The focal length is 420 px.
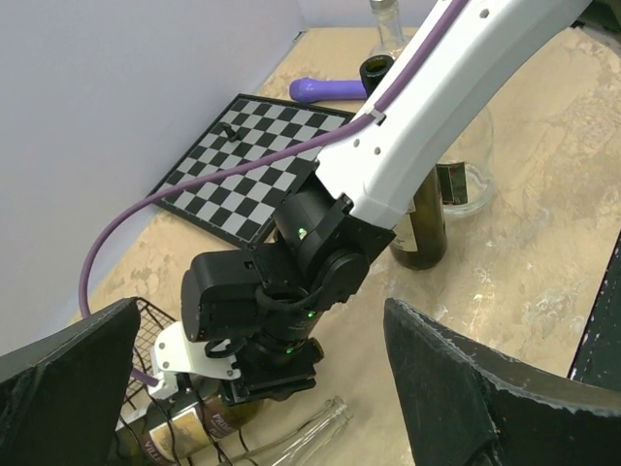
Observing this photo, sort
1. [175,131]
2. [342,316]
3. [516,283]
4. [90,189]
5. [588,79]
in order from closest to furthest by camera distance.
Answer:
[516,283], [342,316], [588,79], [90,189], [175,131]

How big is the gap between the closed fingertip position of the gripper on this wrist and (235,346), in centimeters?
21.7

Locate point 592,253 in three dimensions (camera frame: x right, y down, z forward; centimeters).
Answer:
(32.7, 2.4, 50.3)

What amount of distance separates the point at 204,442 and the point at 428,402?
408 mm

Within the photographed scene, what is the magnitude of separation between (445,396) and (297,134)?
0.710 meters

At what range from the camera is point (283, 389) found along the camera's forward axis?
408 millimetres

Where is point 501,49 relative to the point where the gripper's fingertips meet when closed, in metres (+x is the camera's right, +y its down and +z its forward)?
(0.122, -0.127, 0.089)

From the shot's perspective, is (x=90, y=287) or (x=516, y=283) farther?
(x=90, y=287)

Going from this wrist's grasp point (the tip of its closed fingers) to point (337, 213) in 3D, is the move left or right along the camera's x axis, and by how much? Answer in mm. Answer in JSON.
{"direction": "right", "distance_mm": 35}

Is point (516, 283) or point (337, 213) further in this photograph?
point (516, 283)

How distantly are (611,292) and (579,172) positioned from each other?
0.176 metres

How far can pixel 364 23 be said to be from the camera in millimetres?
944

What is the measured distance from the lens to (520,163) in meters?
0.604

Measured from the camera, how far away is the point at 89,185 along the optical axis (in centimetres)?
72.4

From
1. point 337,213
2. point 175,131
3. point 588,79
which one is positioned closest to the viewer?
point 337,213

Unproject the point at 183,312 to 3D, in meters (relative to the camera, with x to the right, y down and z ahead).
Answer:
(-0.098, 0.061, 0.314)

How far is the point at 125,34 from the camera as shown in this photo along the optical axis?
2.309ft

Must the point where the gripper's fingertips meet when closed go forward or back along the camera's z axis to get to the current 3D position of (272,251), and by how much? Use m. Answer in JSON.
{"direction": "forward", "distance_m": 0.180}

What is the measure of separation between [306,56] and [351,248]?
77.1cm

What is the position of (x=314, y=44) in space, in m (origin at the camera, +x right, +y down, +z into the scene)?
(0.009, -0.437, 0.968)

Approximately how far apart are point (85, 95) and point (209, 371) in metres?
0.560

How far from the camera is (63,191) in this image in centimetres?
68.9

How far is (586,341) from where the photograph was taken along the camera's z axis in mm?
451

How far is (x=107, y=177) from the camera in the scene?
74.4cm

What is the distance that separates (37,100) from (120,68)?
0.154m

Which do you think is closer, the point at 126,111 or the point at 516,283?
the point at 516,283

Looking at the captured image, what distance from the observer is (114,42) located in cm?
69.4
